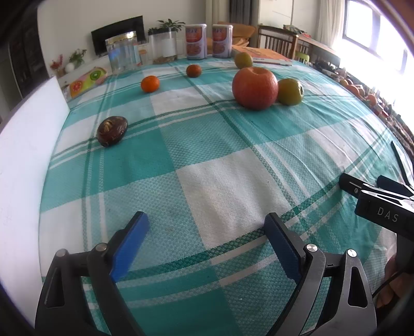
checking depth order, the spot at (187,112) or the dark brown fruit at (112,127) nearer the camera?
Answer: The dark brown fruit at (112,127), I think.
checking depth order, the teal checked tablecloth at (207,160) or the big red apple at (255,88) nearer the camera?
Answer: The teal checked tablecloth, I think.
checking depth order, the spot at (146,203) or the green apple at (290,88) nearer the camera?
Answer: The spot at (146,203), I think.
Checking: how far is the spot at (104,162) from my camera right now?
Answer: Its depth is about 14.6 cm.
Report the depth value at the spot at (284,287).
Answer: The camera is 7.7 cm from the spot at (284,287).
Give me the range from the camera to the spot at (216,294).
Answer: It's roughly 7.8 cm from the lens.
